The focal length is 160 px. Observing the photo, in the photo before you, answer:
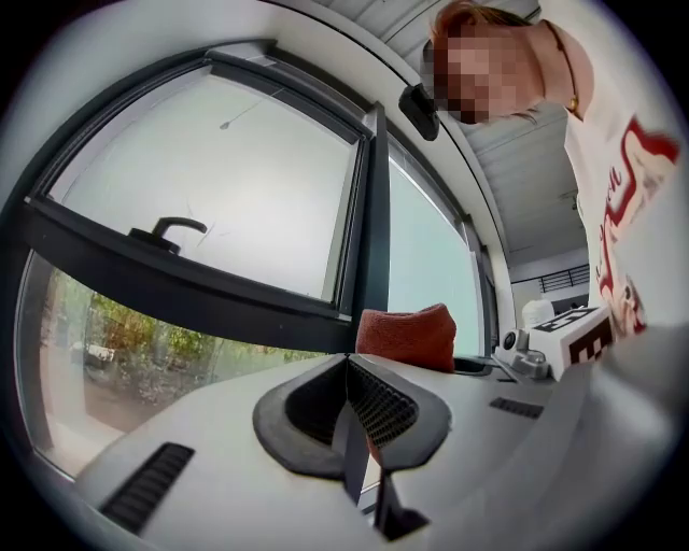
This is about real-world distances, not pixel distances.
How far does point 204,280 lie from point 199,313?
0.176 ft

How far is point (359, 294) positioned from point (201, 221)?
15.09 inches

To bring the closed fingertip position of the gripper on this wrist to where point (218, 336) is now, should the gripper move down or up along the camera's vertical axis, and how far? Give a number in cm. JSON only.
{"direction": "down", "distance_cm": 5.6}

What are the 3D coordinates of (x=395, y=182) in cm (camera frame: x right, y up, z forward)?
(29.1, 50.8, 87.0)

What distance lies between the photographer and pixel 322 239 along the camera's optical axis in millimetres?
456

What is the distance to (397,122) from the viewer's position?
109.6 cm

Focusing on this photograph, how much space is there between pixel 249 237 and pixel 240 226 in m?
0.033

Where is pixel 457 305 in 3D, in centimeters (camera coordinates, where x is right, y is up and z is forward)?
(75.9, -24.7, 97.9)

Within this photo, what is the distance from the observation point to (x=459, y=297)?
103.7 cm

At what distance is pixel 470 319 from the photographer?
113.5cm

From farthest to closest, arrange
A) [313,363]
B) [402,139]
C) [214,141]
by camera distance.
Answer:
[402,139], [214,141], [313,363]

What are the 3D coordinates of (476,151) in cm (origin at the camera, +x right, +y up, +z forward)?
(148.6, 134.5, 131.6)

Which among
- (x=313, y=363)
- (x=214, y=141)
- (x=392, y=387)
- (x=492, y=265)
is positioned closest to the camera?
(x=392, y=387)

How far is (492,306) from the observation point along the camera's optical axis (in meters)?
1.775

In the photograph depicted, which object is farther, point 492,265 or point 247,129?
point 492,265

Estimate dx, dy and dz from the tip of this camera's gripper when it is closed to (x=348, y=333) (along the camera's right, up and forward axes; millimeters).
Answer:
(-3, -89, 239)

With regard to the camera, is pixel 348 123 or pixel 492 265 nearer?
pixel 348 123

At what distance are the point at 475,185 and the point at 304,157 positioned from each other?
2.016 metres

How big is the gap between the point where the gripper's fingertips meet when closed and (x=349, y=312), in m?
0.242

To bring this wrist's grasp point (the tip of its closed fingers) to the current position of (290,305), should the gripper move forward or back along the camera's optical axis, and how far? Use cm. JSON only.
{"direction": "forward", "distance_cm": 17.3}

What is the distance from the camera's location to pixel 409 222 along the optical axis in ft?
2.709

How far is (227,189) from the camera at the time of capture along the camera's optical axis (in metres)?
0.323

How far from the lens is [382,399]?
70 mm

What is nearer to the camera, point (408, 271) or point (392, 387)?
point (392, 387)

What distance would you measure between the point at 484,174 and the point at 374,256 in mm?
2292

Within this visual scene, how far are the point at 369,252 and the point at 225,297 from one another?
31.5 cm

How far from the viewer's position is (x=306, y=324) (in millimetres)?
302
